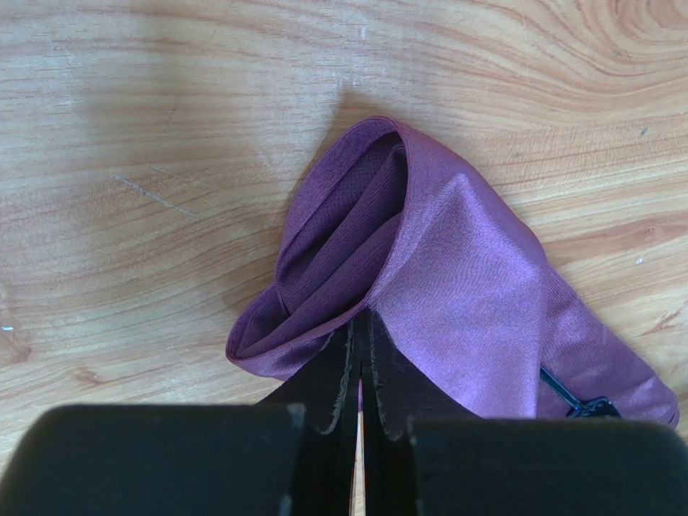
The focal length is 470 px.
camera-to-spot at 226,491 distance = 3 cm
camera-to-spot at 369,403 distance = 8 cm
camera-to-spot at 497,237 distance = 14 cm
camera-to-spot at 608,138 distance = 16 cm
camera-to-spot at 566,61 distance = 14 cm
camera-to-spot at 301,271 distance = 14 cm
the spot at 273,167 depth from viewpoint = 13 cm
